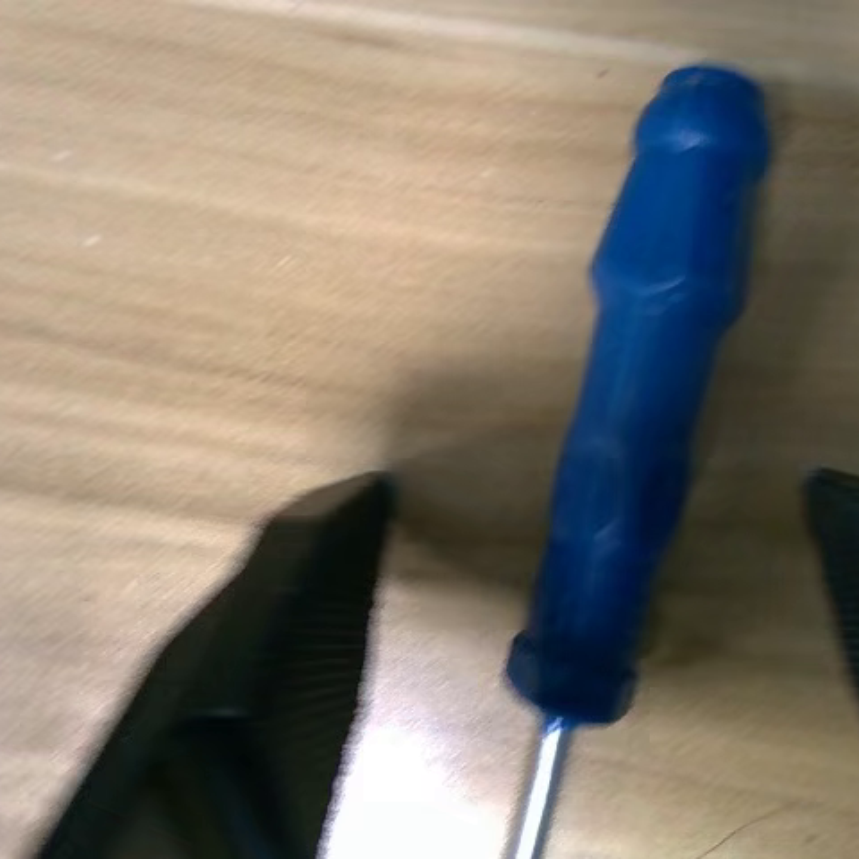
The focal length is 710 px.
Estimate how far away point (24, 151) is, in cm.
10.5
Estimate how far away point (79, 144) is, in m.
0.105
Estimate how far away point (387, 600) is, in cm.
10.3
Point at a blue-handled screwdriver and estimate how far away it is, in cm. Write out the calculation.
Pixel: (671, 258)
Edge pixels: (562, 450), (687, 481)
Span in pixels = sqrt((687 - 562)^2 + (481 - 450)^2) = 129 px
True span: about 1.7 cm
Depth = focal length * true span / span in pixels = 710 * 1.7 / 129 = 9.4 cm
